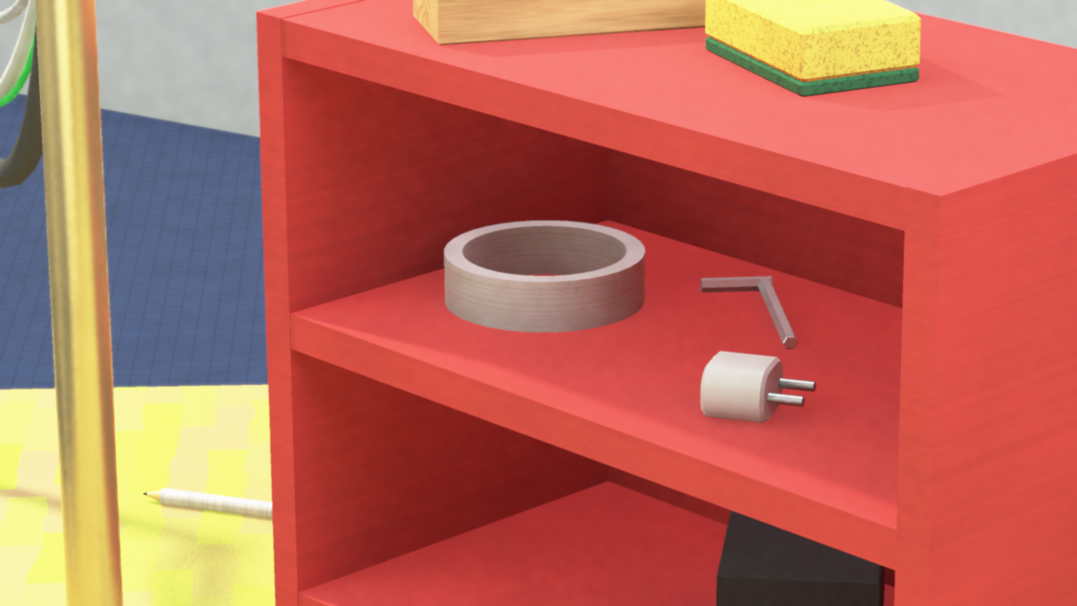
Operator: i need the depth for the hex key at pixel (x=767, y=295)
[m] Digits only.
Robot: 1.7
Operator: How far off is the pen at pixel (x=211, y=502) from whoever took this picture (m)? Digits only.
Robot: 1.8
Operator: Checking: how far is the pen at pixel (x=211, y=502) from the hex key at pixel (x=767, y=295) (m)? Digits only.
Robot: 0.3
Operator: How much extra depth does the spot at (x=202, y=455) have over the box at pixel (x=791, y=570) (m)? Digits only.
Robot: 0.3
